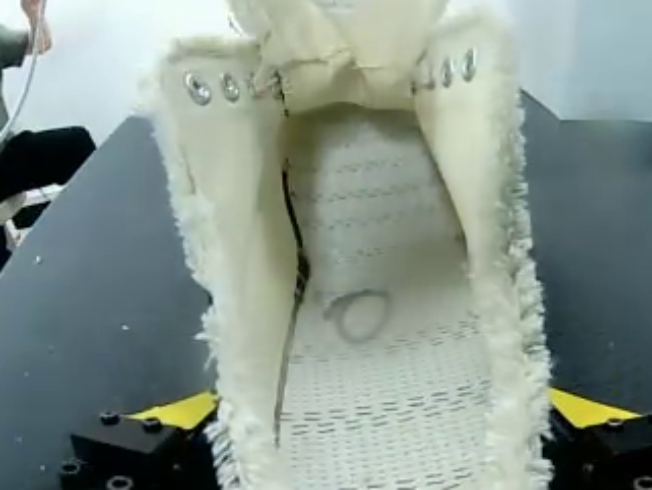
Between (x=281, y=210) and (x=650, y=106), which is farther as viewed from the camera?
(x=650, y=106)

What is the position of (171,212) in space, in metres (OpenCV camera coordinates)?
(-0.087, -0.018, 0.228)

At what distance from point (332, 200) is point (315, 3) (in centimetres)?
8.3

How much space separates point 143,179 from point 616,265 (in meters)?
0.279

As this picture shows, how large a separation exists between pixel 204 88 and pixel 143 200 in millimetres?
149

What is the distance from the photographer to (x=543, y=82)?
0.299m

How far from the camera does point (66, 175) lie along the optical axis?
1.204m

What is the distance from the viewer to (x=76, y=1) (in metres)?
1.222

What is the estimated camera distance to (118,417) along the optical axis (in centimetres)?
8.1

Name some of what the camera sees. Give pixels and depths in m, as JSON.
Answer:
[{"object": "shoe", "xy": [370, 228], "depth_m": 0.169}]

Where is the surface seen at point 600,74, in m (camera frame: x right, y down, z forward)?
(0.205, -0.133, 0.259)

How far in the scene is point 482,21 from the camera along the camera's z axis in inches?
3.87

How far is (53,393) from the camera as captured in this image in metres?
0.137

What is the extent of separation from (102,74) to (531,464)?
178.7 centimetres

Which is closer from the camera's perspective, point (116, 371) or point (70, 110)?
point (116, 371)

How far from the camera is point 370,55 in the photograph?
161 millimetres

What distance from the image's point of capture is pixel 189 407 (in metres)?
0.095

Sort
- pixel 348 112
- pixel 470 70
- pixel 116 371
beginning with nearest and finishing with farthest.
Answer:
pixel 470 70
pixel 116 371
pixel 348 112
